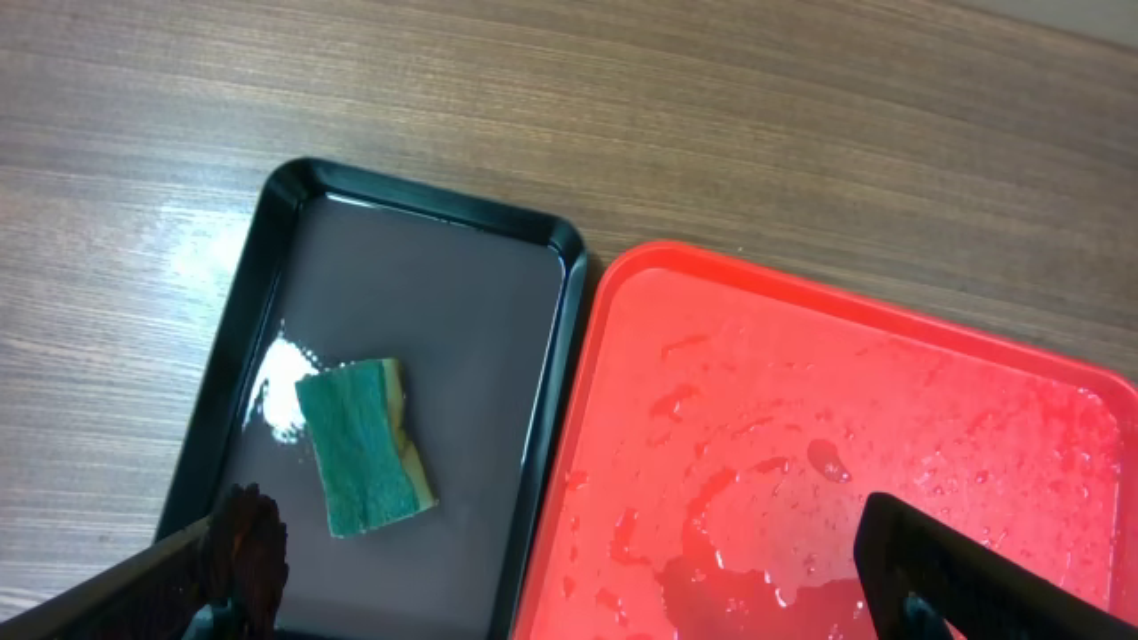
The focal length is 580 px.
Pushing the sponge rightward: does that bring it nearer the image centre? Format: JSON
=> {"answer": "yes"}
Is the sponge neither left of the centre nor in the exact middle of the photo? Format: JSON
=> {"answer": "no"}
